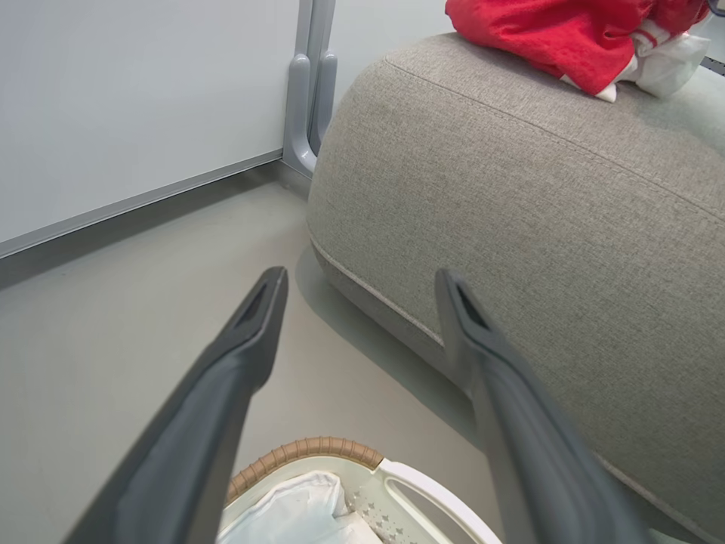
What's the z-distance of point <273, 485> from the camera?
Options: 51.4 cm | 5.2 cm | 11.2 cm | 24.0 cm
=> 24.0 cm
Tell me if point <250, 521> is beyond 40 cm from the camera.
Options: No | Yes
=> No
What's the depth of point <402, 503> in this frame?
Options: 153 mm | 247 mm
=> 247 mm
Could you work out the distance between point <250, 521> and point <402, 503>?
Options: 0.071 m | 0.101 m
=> 0.101 m
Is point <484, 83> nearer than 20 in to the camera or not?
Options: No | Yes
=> Yes
